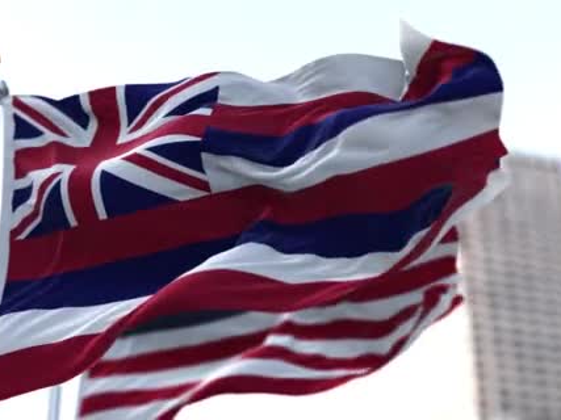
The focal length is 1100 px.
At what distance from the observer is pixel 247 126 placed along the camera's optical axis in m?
7.45

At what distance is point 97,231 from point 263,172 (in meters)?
1.15

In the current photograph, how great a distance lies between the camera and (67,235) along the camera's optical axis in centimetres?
696

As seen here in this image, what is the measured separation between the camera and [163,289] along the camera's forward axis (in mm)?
6665

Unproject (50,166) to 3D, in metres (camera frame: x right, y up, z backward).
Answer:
(-1.51, 0.29, -7.22)

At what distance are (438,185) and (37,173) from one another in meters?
2.64

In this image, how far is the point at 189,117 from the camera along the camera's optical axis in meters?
7.41

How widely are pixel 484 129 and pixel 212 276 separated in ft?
7.04

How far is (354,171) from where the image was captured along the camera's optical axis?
23.6 ft

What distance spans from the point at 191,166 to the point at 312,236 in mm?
925

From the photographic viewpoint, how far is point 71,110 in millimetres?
7462

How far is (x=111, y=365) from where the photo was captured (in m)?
6.68

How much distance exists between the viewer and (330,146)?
7276 mm

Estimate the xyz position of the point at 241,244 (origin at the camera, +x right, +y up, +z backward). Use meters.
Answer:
(-0.25, -0.22, -7.00)

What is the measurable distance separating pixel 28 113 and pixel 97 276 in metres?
1.28

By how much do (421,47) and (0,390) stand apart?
357cm

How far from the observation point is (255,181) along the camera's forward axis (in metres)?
7.26

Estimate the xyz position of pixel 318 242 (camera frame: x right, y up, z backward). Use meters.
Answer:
(0.25, -0.21, -7.11)

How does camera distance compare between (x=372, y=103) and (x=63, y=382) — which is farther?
(x=372, y=103)
